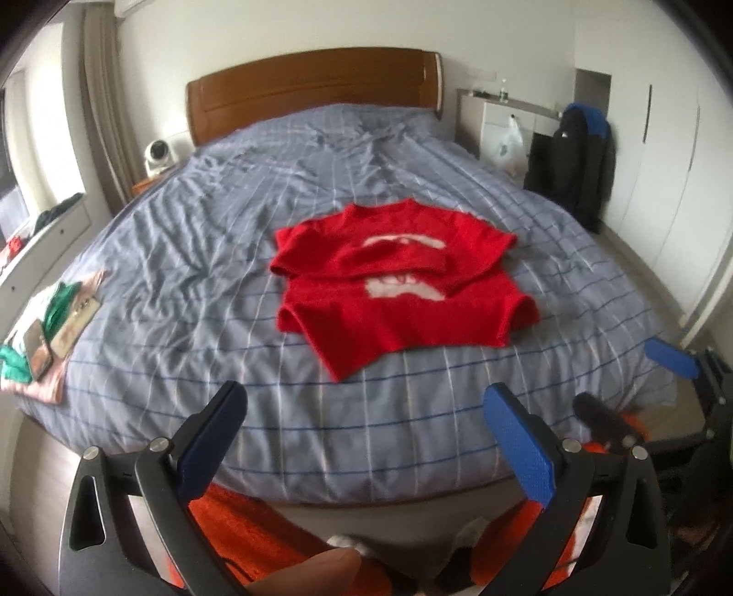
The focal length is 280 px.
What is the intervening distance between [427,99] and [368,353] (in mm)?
1841

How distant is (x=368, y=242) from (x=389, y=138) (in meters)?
0.951

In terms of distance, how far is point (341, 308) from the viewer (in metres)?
0.310

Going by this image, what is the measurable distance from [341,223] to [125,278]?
0.467 m

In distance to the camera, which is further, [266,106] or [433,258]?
[266,106]

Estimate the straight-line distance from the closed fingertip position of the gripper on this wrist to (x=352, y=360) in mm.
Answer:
161

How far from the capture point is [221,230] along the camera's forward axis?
0.523 metres

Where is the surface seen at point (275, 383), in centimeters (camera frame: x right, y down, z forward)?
(-9.3, 8.7, 27.7)

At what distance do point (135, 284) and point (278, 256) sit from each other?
31.8 cm

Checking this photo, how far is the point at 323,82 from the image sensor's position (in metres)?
1.313

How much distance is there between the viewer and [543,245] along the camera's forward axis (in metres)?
0.464

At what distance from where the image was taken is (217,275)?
0.414 m

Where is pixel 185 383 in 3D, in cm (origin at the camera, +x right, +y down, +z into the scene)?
(-20.9, 9.7, 27.0)

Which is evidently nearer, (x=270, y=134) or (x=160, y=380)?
(x=160, y=380)

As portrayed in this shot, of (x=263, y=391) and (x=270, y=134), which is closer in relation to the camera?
(x=263, y=391)

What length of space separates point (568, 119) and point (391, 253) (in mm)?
1801

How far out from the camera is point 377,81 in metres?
1.347

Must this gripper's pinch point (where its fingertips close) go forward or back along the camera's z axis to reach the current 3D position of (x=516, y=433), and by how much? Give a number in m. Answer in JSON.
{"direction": "back", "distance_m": 0.055}

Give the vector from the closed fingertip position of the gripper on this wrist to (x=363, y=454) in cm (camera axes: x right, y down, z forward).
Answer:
(0.0, 11.5, 11.5)

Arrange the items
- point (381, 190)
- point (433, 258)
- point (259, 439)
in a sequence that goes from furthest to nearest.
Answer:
point (381, 190) > point (433, 258) > point (259, 439)

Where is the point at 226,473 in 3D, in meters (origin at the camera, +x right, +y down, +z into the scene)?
(-0.144, 0.180, 0.227)

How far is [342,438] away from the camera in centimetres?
25.2

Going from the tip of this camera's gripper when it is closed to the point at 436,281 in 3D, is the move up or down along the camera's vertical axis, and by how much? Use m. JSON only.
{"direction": "up", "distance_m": 0.062}

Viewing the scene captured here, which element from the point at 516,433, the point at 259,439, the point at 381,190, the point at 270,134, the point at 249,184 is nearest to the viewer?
the point at 516,433

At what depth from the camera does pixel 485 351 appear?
0.965ft

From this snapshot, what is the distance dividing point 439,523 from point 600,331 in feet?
1.765

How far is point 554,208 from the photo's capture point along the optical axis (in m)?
0.567
